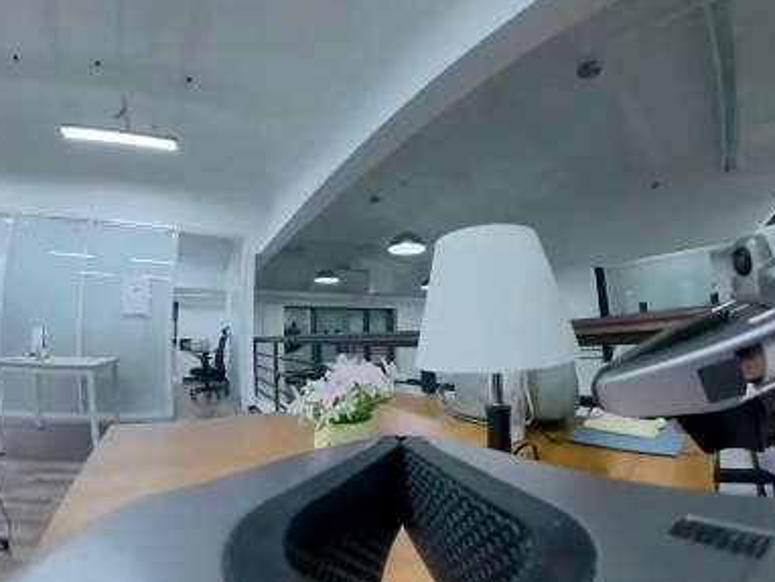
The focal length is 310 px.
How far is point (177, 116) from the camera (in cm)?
292.6
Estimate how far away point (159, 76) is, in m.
2.317
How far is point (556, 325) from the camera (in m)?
0.318
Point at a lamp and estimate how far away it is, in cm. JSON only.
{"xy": [496, 313], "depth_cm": 32.1}
